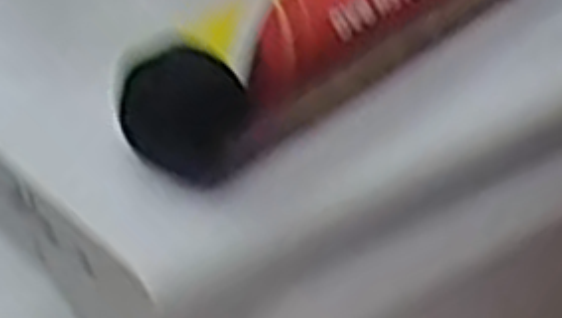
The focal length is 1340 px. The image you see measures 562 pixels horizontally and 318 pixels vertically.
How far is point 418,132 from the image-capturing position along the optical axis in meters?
0.43

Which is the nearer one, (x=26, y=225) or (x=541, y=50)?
(x=26, y=225)

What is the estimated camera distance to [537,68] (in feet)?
1.53

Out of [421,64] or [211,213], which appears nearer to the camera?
[211,213]

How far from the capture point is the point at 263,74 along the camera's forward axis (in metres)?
0.39

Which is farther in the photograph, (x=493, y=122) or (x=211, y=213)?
(x=493, y=122)

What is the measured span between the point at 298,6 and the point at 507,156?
9.2 cm

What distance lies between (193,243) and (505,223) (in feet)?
0.39

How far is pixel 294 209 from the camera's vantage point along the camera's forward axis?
1.313 feet

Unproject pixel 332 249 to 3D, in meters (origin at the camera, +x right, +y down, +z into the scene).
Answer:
(0.016, 0.027, 0.406)

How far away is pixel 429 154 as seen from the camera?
1.416 feet

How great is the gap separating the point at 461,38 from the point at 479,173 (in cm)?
5.3

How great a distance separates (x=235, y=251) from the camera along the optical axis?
38.4 cm

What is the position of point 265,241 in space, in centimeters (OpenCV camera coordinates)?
(-0.5, 2.4, 39.1)

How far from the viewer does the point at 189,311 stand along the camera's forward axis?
37.4 centimetres

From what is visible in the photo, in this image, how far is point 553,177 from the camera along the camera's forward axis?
0.45 meters

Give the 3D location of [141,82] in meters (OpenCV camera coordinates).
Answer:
(-0.039, -0.022, 0.387)

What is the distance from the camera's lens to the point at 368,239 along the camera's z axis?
0.41 meters

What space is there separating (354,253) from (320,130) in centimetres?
4.0

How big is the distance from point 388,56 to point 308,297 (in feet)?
0.29

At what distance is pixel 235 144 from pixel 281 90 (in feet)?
0.07
